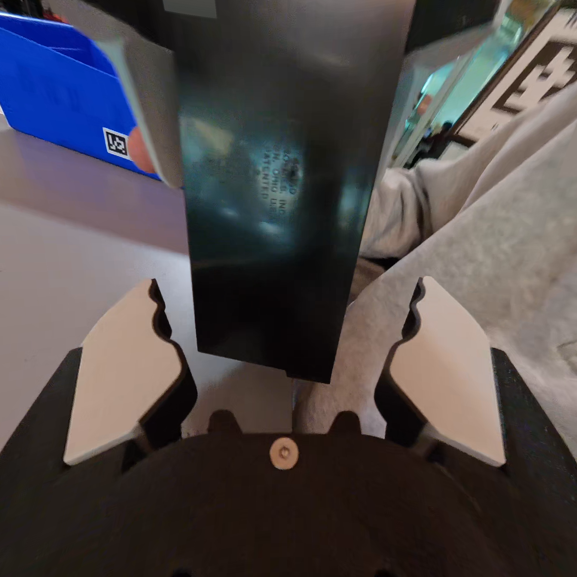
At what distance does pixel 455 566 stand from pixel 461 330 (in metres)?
0.066

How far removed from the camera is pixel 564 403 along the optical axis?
125 mm

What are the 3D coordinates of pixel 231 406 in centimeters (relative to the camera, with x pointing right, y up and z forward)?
(-4.0, -8.3, 17.0)

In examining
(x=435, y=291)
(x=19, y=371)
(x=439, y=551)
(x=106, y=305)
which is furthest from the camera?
(x=106, y=305)

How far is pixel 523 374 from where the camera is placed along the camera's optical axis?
0.144 m

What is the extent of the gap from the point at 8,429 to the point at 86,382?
0.375 feet

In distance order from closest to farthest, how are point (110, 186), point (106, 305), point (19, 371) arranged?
point (19, 371) < point (106, 305) < point (110, 186)

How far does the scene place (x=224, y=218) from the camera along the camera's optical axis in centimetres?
9.9

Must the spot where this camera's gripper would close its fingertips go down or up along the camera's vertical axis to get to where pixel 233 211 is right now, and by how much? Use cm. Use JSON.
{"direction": "up", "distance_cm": 2.2}

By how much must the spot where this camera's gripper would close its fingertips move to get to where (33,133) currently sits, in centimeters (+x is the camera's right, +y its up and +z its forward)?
(-31.8, 18.4, 15.8)

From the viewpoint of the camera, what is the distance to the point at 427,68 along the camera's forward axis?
0.082 m

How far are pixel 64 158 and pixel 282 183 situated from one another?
1.185ft

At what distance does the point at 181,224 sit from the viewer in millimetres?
292

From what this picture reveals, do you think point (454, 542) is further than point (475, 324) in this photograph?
No

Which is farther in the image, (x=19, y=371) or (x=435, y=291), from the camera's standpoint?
(x=19, y=371)

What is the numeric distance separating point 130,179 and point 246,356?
0.321m

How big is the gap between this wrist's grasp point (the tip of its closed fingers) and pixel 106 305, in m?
0.149

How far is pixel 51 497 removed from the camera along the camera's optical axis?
4.7cm

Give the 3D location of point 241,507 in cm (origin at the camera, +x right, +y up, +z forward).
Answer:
(-0.8, -3.9, 4.3)

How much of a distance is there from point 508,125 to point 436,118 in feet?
15.932

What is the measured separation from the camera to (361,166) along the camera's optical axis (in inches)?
3.43

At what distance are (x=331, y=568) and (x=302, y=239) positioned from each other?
0.089 metres

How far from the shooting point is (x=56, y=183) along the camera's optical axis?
0.262 m

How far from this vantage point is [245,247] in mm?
104

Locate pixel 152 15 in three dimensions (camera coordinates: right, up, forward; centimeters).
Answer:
(-4.1, 8.2, 7.3)

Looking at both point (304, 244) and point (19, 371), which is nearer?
point (304, 244)

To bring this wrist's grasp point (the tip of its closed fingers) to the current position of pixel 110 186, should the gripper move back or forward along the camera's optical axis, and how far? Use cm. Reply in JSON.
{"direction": "forward", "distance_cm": 14.8}
